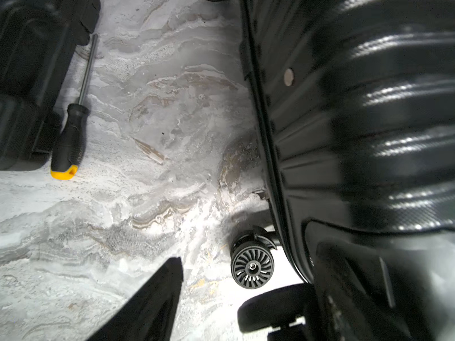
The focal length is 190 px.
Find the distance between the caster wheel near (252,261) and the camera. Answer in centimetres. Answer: It's roughly 23.3 centimetres from the lens.
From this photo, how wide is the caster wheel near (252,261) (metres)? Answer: About 0.053 metres.
